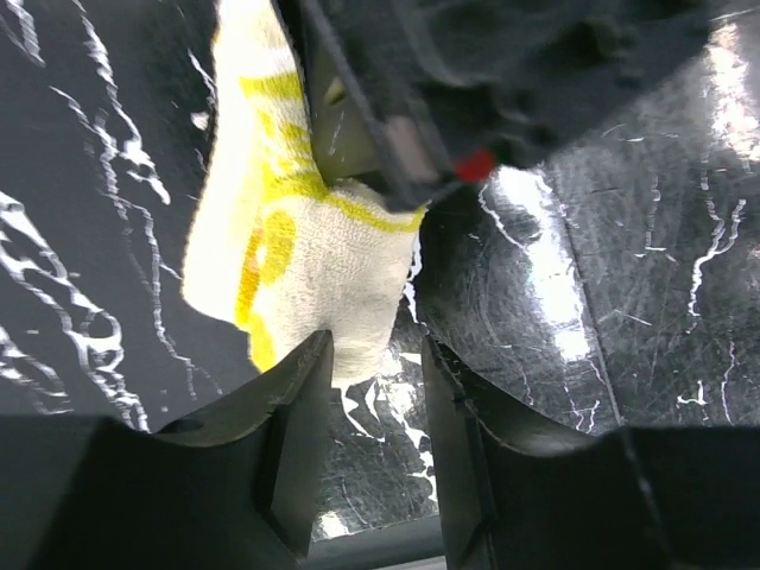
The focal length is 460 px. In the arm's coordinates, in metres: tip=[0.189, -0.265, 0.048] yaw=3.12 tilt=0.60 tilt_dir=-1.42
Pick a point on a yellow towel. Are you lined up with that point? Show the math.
Yellow towel: at (298, 251)
Spot straight below the gripper: (381, 332)
Gap right in the picture ≈ -0.025 m
Gap up in the picture ≈ 0.031 m
Picture right, in the arm's axes = (cos(yaw), sin(yaw)) = (cos(3.12), sin(3.12)) = (-1.000, 0.022)
Picture up, in the arm's axes = (-sin(yaw), cos(yaw)) = (-0.022, -1.000)
Move = gap right × picture right + gap up × picture up = -0.025 × (-1.000, 0.022) + 0.031 × (-0.022, -1.000) = (0.024, -0.032) m
New position = tip + move = (0.189, -0.265) + (0.024, -0.032) = (0.213, -0.297) m
Distance to move = √(0.024² + (-0.032)²) = 0.040 m
Lined up (within 0.02 m)? 0.040 ≥ 0.02, so no
